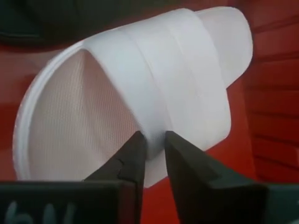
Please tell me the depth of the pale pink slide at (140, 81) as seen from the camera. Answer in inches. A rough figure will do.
Depth: 4 inches.
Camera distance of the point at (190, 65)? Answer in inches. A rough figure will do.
Roughly 5 inches from the viewpoint.
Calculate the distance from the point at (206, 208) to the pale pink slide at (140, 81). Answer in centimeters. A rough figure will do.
Straight line: 7 centimeters.
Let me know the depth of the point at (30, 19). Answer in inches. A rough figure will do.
About 5 inches from the camera.
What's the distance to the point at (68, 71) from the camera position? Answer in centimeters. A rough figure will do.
The point at (68, 71) sits about 12 centimeters away.
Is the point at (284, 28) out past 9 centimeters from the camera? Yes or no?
Yes
